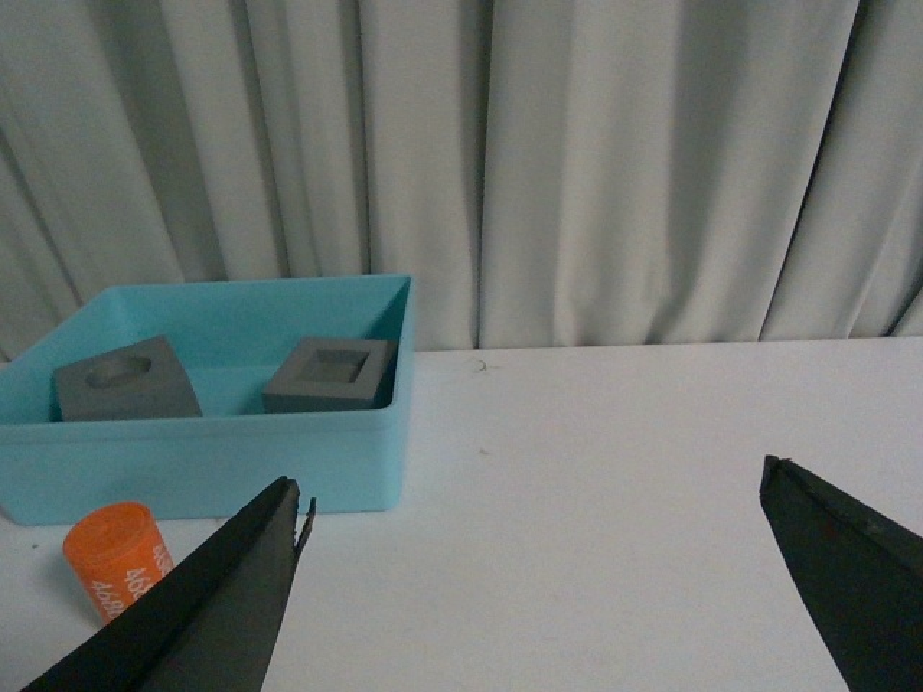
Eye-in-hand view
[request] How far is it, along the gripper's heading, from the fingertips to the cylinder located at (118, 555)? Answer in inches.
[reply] 5.6
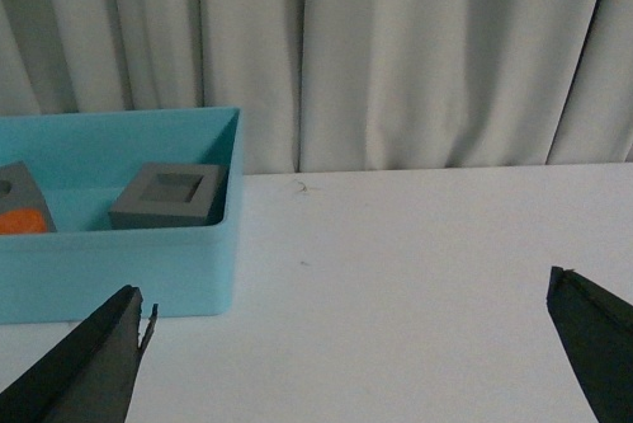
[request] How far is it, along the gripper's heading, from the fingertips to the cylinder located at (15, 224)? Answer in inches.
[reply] 11.2
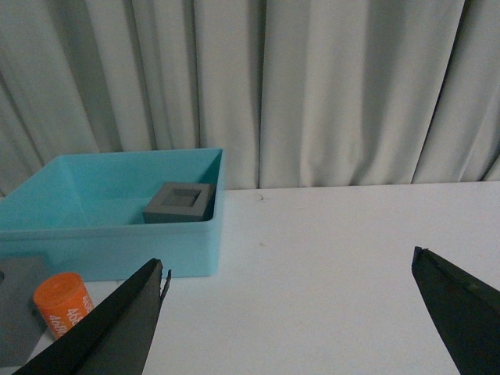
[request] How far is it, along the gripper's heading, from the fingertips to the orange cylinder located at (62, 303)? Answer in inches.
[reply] 5.6
